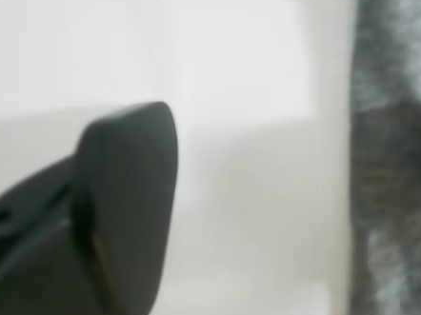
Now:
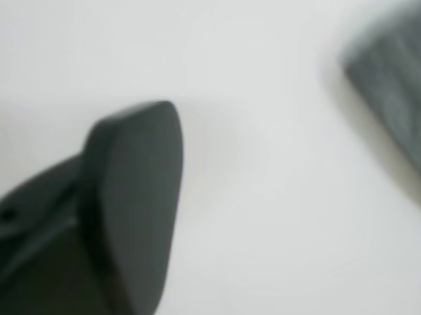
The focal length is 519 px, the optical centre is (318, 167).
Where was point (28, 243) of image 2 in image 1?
on the gripper
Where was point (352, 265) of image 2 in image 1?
out of view
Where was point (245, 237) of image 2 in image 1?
out of view
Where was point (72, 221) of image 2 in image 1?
on the gripper
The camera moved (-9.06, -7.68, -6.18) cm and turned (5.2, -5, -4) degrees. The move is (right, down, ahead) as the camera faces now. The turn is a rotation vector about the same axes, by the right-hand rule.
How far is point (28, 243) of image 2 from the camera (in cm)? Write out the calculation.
In image 1: it moves with the camera, so can't triangulate
Depth by eye: about 7.2 cm
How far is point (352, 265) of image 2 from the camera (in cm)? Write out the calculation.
In image 1: out of view, so can't triangulate
Depth by eye: about 19.7 cm
